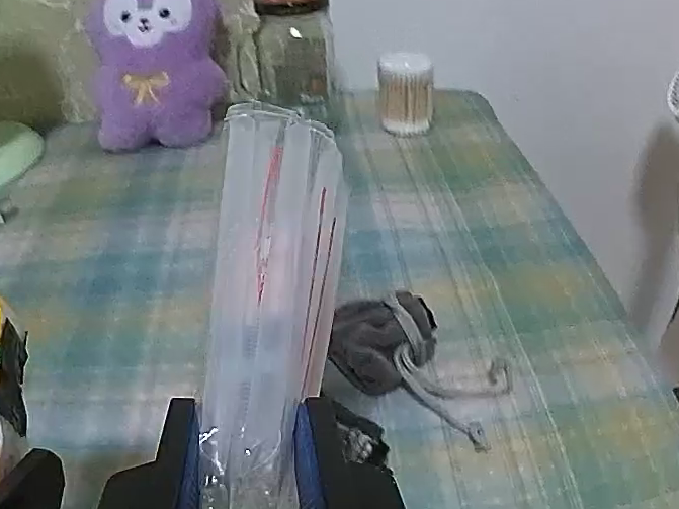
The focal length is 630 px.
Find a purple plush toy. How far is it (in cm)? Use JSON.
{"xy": [159, 86], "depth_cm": 59.2}
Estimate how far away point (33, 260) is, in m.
0.488
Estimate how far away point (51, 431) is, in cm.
33.7
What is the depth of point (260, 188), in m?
0.140
